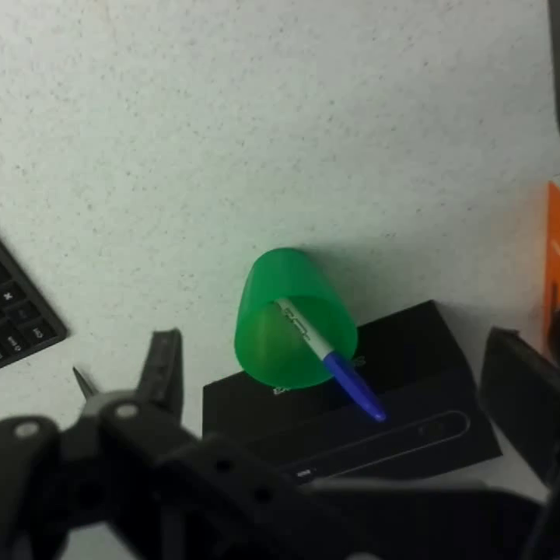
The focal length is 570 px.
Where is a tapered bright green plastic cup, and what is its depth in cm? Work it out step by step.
Position in the image: (277, 358)
Endpoints: (238, 359), (332, 288)
Span in pixels = √((332 - 238)² + (359 - 288)²) = 118 px
True span ≈ 7.6 cm
Depth = focal length · true span / span in pixels = 570 · 7.6 / 118 = 36.7 cm
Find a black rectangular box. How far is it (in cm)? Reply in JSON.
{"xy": [305, 428], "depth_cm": 40.4}
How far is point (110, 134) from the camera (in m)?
0.37
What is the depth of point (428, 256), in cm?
41.7
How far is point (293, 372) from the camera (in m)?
0.39
